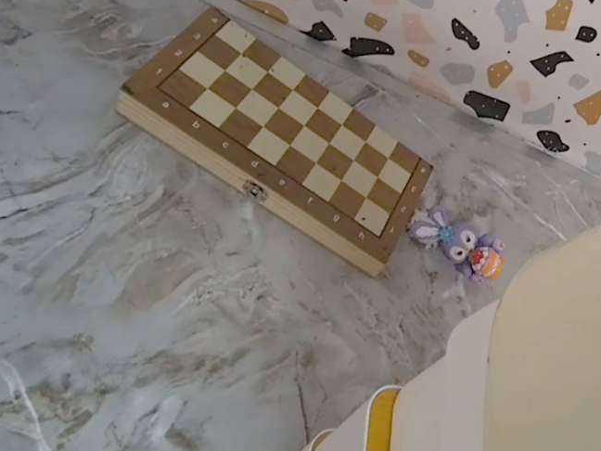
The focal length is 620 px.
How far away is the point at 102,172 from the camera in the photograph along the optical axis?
1.781 ft

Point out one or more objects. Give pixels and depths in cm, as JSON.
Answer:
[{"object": "folded wooden chessboard", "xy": [273, 140], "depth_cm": 56.1}, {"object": "small purple toy", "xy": [462, 245], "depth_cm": 57.9}]

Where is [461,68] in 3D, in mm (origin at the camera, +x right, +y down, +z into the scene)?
(176, -164, 679)

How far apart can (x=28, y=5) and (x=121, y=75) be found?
8.2 centimetres

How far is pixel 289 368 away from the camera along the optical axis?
0.51 m

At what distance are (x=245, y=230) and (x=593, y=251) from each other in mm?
425

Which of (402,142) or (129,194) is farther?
(402,142)

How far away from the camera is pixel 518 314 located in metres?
0.16

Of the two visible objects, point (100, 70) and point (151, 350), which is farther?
point (100, 70)

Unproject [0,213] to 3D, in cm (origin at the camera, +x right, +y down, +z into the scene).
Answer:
(-18.4, -1.0, 51.2)

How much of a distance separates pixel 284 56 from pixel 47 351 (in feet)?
1.01

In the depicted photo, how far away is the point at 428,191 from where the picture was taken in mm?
629

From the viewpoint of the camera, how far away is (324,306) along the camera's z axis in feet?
1.78

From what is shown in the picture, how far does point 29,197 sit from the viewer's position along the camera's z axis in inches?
20.56

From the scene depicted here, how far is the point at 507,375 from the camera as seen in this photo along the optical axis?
15.5 centimetres

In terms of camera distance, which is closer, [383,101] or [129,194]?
[129,194]

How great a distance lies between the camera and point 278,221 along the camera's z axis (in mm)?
565

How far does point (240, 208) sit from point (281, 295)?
76 millimetres
